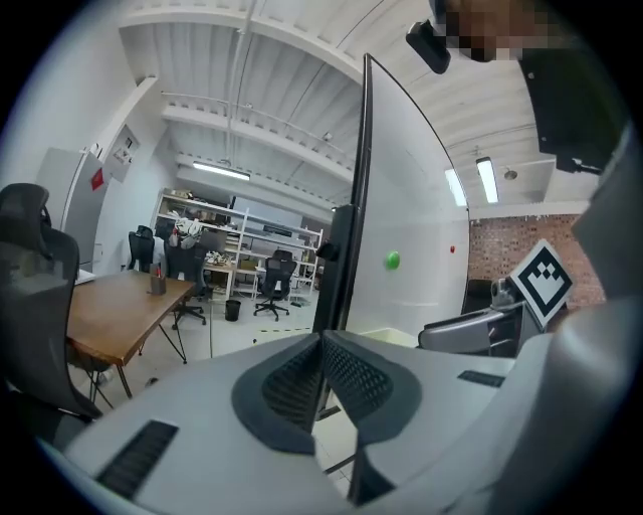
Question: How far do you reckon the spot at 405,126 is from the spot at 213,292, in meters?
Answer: ~3.56 m

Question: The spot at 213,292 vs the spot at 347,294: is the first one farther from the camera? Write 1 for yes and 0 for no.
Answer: 1

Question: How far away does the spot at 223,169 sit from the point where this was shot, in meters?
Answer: ~2.79 m

